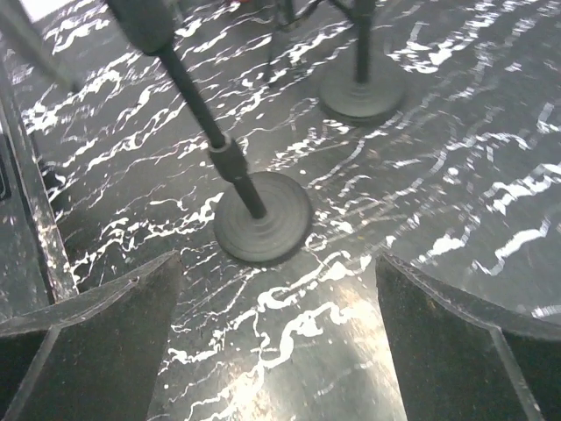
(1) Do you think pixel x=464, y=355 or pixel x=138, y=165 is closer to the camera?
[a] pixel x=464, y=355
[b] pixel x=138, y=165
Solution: a
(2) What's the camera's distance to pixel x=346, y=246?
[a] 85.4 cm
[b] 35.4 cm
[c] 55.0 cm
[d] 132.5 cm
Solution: b
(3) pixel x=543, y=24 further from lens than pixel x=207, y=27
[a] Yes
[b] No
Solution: b
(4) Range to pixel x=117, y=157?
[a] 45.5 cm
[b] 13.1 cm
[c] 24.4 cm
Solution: a
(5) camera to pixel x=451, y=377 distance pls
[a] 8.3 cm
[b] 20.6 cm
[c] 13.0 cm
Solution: a
